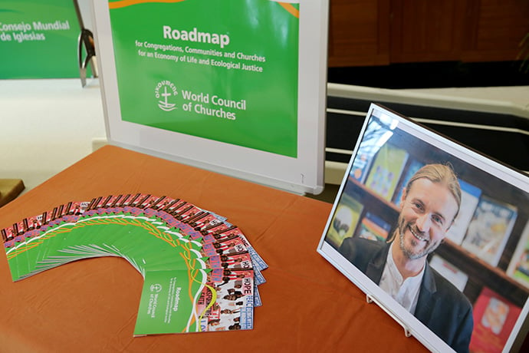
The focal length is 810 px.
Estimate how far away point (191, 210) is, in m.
1.631
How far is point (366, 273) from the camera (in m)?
1.369
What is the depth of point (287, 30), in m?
1.619
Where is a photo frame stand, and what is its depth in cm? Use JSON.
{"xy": [389, 313], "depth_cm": 130.9}
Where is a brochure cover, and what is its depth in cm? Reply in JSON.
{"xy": [194, 303], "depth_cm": 136.2}
